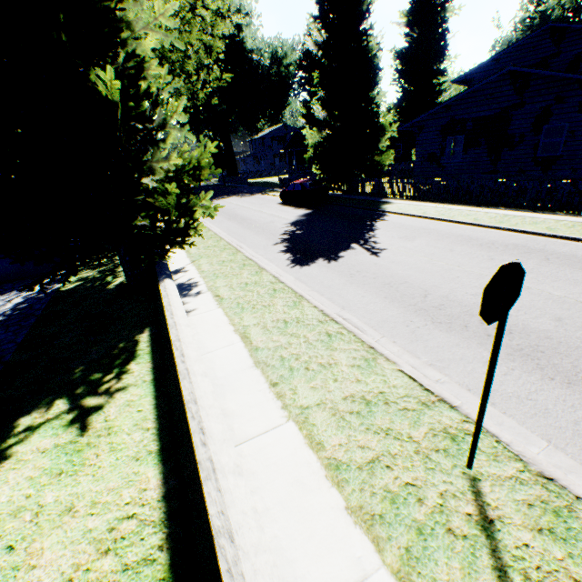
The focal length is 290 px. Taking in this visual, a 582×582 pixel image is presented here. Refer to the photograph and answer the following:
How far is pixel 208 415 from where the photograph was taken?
10.5 feet

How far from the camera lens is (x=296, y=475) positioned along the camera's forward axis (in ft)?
10.7

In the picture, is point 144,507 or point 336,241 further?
point 336,241

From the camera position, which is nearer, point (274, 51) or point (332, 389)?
point (332, 389)

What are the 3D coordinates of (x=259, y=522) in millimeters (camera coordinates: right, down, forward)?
(-243, 1796, 2258)

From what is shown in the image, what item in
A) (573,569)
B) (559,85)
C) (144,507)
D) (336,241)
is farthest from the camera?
(559,85)

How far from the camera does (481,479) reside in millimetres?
3008

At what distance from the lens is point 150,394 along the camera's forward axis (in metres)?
4.84

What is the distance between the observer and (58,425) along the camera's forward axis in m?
4.43

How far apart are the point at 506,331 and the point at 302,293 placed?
171 inches

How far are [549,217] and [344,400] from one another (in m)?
12.9

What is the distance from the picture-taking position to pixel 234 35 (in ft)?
130

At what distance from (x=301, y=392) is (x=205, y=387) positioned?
1.46 m

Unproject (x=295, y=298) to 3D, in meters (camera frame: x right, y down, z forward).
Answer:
(0.10, 0.19, 7.30)

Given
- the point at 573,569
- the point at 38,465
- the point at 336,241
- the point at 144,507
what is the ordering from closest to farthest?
the point at 573,569, the point at 144,507, the point at 38,465, the point at 336,241

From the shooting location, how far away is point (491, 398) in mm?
4059

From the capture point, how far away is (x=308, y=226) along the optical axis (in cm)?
1497

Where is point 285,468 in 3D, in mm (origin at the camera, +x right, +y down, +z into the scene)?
(-68, 2038, 3336)

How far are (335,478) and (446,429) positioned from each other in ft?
4.97

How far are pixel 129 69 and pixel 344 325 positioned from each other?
796 centimetres

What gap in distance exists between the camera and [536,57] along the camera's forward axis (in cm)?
2216

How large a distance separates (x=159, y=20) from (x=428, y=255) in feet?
32.1

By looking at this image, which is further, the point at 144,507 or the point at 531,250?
the point at 531,250
